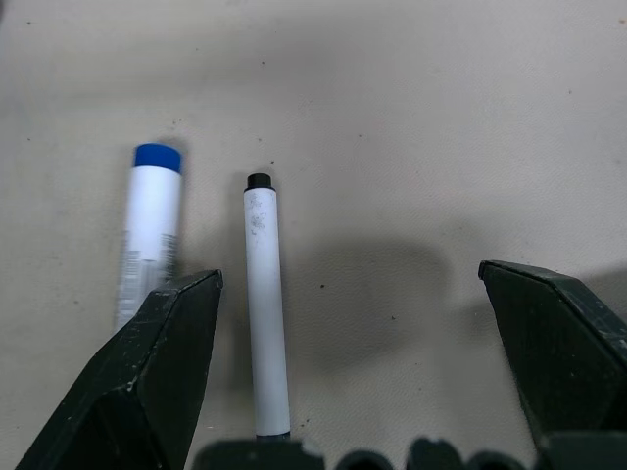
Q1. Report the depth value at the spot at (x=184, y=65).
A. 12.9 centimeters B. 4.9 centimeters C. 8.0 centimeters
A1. A

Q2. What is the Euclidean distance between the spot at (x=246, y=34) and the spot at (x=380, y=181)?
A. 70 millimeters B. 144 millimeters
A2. A

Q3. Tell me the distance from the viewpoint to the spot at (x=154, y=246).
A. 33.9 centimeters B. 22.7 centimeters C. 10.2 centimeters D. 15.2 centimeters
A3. C

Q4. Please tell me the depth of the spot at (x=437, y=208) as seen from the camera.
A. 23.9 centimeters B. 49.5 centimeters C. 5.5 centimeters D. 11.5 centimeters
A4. D

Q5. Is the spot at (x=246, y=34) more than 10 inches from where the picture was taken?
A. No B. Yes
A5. A

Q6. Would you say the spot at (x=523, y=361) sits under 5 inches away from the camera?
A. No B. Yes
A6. B

